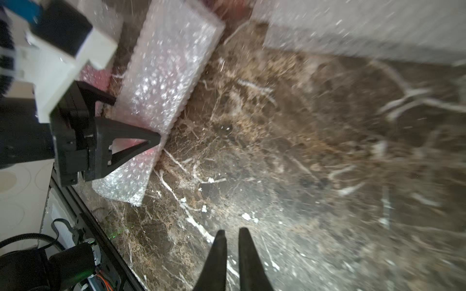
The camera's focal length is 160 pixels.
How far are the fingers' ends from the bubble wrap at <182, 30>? 198 mm
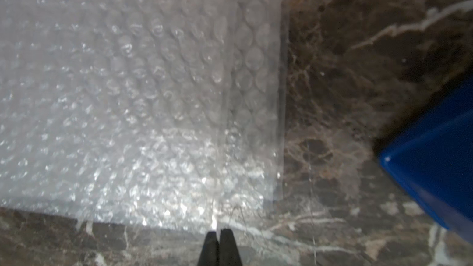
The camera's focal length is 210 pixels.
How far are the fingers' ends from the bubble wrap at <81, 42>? 119 mm
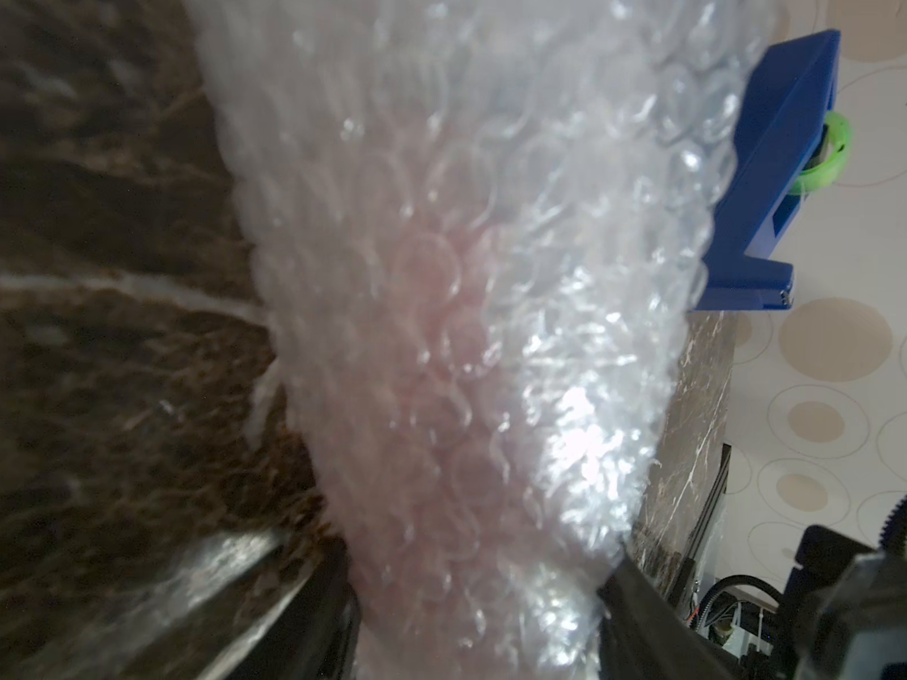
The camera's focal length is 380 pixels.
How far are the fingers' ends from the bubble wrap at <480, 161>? 85 mm
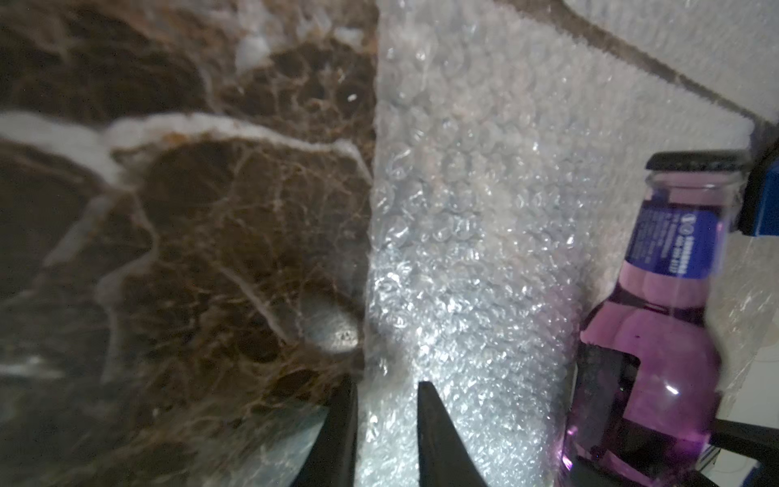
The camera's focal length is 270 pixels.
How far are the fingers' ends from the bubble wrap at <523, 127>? 106 mm
